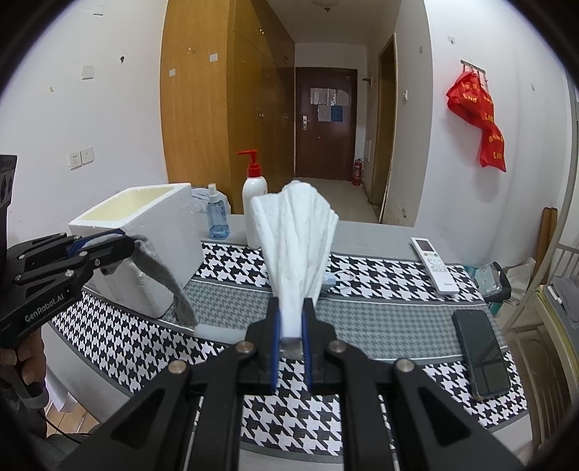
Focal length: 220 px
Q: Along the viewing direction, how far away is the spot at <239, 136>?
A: It's about 148.7 centimeters away.
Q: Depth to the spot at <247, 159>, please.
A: Close to 173.9 centimeters.
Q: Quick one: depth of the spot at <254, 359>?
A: 7.4 centimeters or so.
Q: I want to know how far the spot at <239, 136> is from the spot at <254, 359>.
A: About 169.7 centimeters.
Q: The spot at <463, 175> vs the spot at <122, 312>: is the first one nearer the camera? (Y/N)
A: N
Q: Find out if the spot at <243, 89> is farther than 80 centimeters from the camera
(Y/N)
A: Y
